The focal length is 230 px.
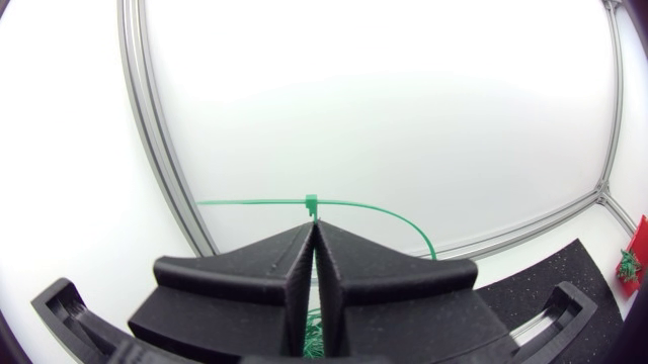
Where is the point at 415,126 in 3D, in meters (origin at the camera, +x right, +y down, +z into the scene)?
(0.158, -0.060, 0.331)

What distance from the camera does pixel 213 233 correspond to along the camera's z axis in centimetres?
45.5

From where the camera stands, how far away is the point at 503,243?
0.378 meters

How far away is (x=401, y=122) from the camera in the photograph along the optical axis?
0.331 m

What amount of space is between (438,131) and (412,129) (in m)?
0.048

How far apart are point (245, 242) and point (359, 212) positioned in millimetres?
251

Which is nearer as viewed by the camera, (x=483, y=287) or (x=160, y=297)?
(x=160, y=297)

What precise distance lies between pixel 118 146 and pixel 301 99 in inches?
11.98

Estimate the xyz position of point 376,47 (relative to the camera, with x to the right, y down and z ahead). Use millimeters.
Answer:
(86, -165, 283)

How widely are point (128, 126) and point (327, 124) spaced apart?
1.101 feet

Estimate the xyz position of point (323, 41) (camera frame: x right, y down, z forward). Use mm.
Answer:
(12, -171, 286)

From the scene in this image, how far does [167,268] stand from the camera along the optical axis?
3.8cm

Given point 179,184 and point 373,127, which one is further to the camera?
point 179,184

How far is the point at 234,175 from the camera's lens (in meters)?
0.390

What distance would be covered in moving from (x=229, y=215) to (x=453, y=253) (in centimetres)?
48.0

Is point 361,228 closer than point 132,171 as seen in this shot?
No

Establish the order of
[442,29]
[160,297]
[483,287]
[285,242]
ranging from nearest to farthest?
[160,297]
[285,242]
[442,29]
[483,287]

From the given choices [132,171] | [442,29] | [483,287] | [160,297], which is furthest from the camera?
[483,287]

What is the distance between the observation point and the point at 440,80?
295 millimetres

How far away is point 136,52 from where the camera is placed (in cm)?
26.0

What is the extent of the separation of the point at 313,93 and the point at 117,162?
1.075 ft

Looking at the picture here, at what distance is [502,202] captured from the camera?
0.385 m

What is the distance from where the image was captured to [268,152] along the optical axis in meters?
0.366
